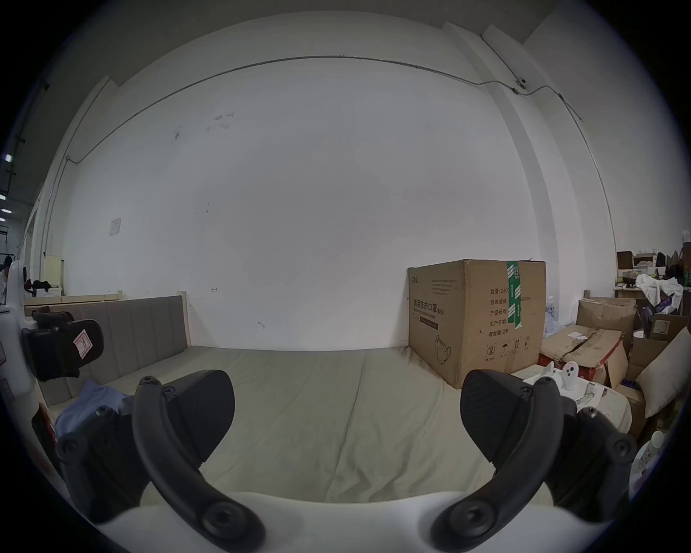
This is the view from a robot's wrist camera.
- point column 210, row 306 range from camera: 116.5 centimetres.
- closer to camera (point column 419, row 305 vs point column 356, row 439): Point column 356, row 439.
- measured depth of point column 192, row 254: 116.3 centimetres.
- farther from camera (point column 371, row 112 vs point column 353, row 415): Point column 371, row 112.
